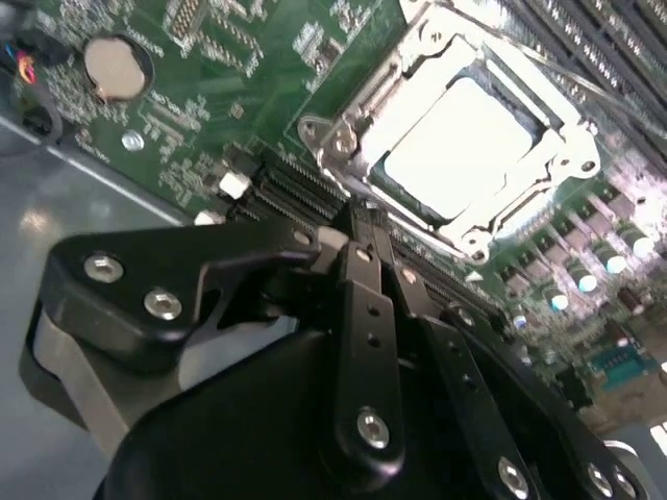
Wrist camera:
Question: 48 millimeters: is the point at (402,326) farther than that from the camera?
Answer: Yes.

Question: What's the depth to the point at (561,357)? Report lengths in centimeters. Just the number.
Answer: 22.4

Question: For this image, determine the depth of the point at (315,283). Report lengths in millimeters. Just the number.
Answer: 112

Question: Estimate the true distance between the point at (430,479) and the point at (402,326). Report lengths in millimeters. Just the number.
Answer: 43

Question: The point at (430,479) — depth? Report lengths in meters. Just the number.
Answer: 0.065

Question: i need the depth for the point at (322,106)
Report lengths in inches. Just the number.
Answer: 5.9

